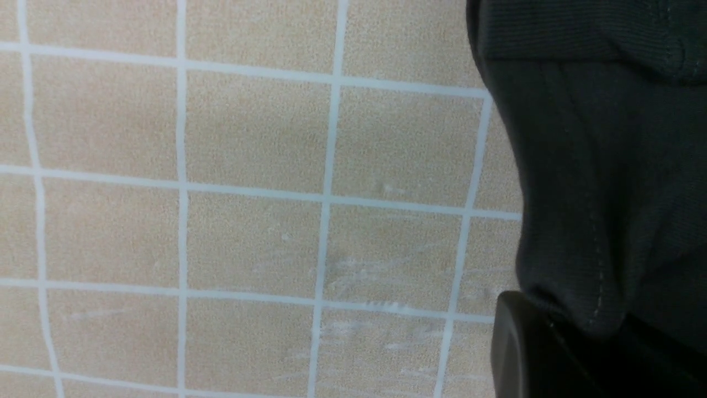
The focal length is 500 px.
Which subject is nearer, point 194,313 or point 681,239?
point 681,239

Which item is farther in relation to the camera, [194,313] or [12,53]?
[194,313]

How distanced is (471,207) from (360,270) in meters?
0.045

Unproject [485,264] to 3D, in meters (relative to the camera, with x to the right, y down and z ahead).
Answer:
(0.046, 0.021, 0.177)

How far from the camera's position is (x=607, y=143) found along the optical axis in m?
0.146

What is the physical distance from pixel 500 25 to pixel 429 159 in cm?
4.6

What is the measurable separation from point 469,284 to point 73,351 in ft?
0.489

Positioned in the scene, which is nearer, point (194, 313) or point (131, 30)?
point (131, 30)

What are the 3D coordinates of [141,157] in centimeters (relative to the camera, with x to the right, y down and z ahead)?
(-7.0, -1.6, 16.4)

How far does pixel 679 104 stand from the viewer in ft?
0.482

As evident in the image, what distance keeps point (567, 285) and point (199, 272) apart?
4.75 inches

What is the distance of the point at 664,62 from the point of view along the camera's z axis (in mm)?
142

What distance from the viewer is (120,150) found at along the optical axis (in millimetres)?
164

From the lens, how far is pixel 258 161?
0.165 metres

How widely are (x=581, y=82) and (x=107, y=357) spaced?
7.41 inches

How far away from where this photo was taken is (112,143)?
163mm

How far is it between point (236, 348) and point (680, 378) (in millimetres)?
145

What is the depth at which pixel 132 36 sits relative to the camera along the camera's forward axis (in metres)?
0.153

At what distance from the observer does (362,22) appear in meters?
0.152

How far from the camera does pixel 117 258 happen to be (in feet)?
0.577

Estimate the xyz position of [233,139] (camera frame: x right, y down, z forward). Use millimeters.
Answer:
(-39, -21, 163)
